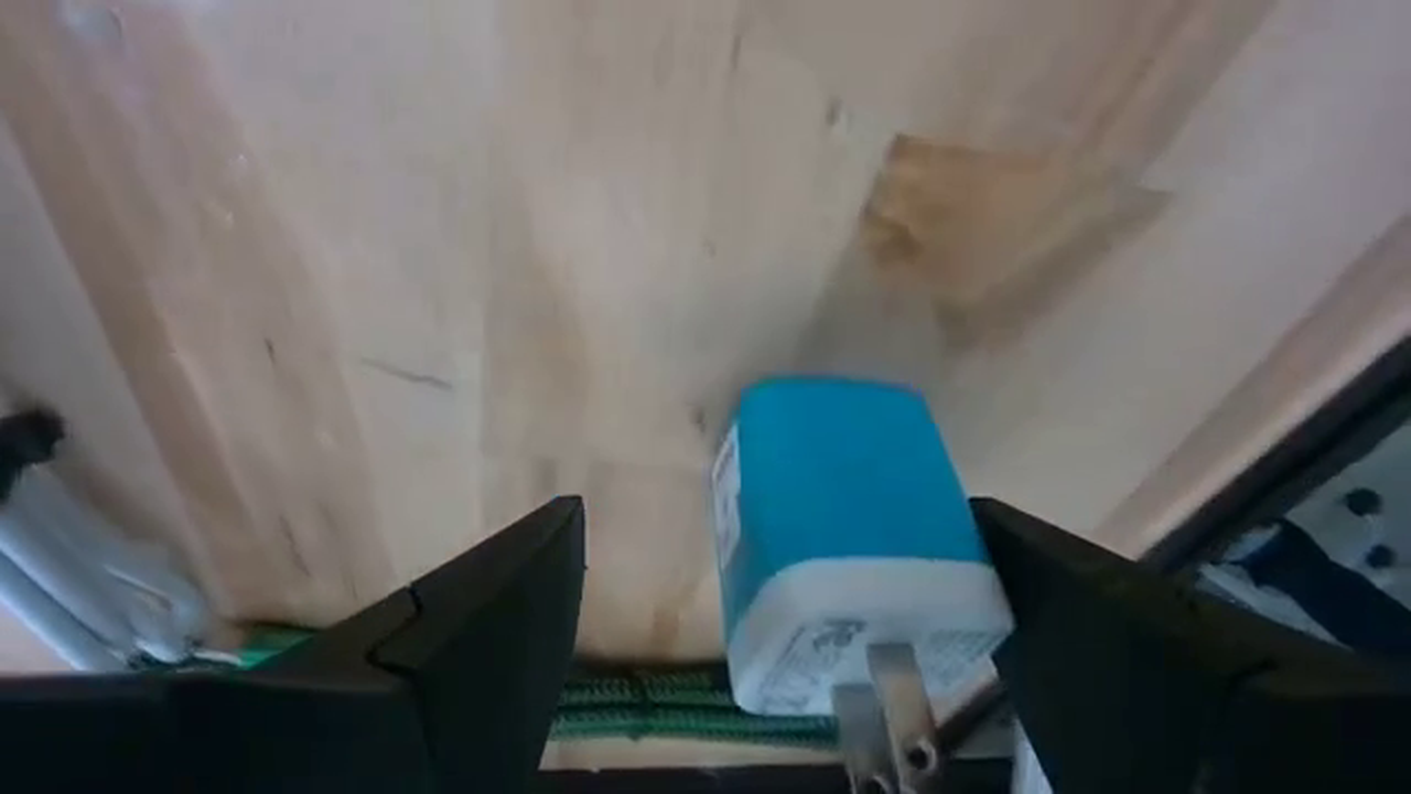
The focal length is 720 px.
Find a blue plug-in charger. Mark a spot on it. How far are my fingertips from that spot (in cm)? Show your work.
Where the fingertips would meet: at (778, 528), depth ≈ 11.0 cm
Blue plug-in charger: at (843, 532), depth ≈ 8.5 cm
Forward = object depth - fingertip depth = 8.5 - 11.0 = -2.5 cm
Right of the fingertips ≈ 0.6 cm
Down from the fingertips ≈ -0.4 cm
Total distance = √(forward² + right² + down²) = √((-2.5)² + 0.6² + (-0.4)²) = 2.6 cm
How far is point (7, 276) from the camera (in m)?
0.08
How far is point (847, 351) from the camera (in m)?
0.10
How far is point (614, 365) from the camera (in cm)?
9.5
